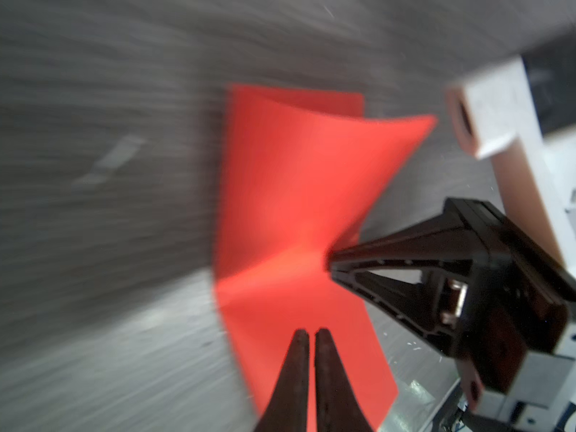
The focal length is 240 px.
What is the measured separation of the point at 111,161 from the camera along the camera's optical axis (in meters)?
0.086

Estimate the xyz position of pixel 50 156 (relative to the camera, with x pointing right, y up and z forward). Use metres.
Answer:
(-0.071, 0.017, 0.079)

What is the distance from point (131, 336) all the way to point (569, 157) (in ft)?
0.621

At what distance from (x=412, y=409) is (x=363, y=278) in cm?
27.9

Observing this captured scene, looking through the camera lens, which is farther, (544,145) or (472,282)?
(472,282)

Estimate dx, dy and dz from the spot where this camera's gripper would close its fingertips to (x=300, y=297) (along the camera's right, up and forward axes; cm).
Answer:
(0.1, 0.1, 5.5)

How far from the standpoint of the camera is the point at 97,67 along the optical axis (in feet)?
0.258

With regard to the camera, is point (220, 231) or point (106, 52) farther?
point (220, 231)

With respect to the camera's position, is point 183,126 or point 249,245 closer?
point 183,126

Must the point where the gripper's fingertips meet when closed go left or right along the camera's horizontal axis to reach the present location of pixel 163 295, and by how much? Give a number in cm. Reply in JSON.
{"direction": "left", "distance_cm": 5.9}

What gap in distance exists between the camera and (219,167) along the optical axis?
0.344ft

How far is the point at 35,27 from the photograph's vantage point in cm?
7.0

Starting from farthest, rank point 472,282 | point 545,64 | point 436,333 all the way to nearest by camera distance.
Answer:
point 436,333, point 472,282, point 545,64

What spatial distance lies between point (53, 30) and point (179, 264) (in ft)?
0.258

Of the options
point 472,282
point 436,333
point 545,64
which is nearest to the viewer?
point 545,64

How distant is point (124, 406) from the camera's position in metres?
0.109

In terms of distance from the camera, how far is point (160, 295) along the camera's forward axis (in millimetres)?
106

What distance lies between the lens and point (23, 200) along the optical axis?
0.078 meters

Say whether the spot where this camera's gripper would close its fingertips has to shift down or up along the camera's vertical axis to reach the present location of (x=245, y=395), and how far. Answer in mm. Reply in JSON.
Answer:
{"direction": "down", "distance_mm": 48}

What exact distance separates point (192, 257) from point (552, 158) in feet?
0.498

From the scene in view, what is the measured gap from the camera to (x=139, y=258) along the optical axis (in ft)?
0.322

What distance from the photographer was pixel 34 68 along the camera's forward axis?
0.237ft

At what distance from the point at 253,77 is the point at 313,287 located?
0.115 meters

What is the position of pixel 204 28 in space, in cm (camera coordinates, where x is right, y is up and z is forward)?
(-3.0, 6.4, 9.0)

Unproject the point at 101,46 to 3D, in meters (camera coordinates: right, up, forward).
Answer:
(-0.057, 0.049, 0.078)

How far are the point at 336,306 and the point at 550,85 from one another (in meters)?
0.149

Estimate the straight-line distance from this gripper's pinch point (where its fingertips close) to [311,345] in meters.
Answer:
0.070
